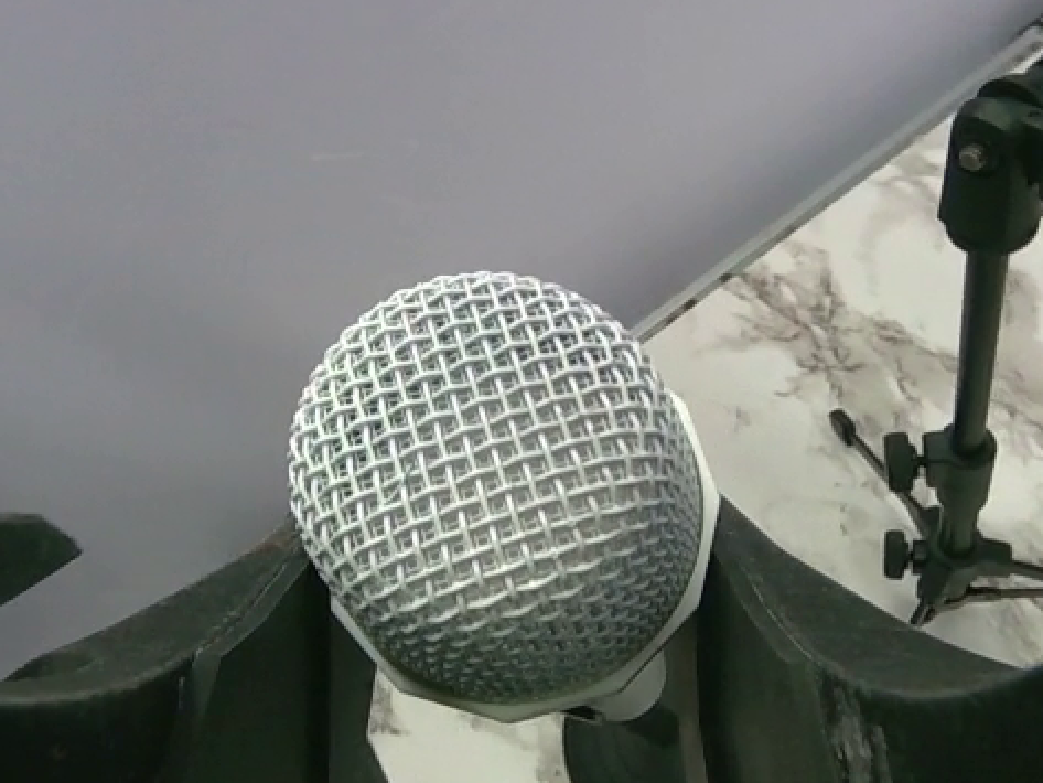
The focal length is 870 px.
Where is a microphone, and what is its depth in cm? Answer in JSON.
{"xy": [503, 495], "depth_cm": 7.7}
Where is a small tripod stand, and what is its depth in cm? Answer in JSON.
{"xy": [1008, 131], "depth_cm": 17.7}
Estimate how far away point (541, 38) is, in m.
0.442
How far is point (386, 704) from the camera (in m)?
0.480
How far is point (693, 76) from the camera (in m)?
0.509
